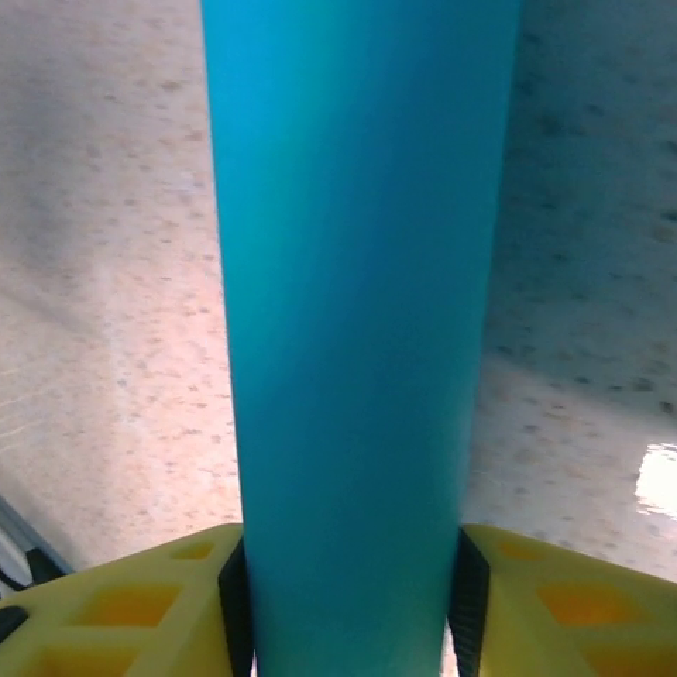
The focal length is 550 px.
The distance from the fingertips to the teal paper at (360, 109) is 0.070 m.
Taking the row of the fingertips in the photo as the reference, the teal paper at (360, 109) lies above it.
